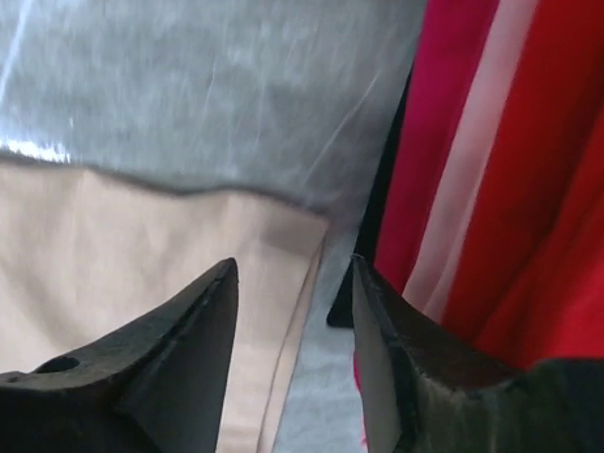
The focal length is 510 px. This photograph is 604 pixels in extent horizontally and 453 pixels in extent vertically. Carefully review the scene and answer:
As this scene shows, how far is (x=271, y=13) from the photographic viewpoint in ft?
0.48

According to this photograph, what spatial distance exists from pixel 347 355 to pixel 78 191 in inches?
4.70

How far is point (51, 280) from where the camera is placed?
0.577 feet

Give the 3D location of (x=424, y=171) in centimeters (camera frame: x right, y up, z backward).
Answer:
(3.7, 1.6, -15.3)

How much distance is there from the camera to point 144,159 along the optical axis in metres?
0.16

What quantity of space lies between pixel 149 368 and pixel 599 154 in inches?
3.27

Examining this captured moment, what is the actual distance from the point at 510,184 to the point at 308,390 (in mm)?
139

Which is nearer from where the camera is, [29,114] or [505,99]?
[505,99]

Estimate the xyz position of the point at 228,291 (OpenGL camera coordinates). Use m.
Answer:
(-0.020, -0.018, -0.140)

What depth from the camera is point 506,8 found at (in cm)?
11.4

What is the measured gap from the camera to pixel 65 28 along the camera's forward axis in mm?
140

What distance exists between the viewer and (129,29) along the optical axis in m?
0.14

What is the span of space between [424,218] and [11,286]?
13.9 cm

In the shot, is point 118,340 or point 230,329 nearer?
point 118,340

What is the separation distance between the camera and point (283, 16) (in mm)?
146

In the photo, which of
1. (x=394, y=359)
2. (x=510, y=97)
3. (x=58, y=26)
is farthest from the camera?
(x=58, y=26)

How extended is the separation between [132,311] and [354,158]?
9.6 cm

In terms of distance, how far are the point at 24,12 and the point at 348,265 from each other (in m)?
0.13

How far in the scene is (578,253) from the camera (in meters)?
0.09

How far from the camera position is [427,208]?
0.504 feet

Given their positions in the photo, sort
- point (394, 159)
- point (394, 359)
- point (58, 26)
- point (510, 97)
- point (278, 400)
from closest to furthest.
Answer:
1. point (394, 359)
2. point (510, 97)
3. point (58, 26)
4. point (394, 159)
5. point (278, 400)

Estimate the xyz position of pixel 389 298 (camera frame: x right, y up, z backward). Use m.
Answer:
(0.019, -0.016, -0.113)

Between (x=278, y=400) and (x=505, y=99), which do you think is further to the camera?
(x=278, y=400)
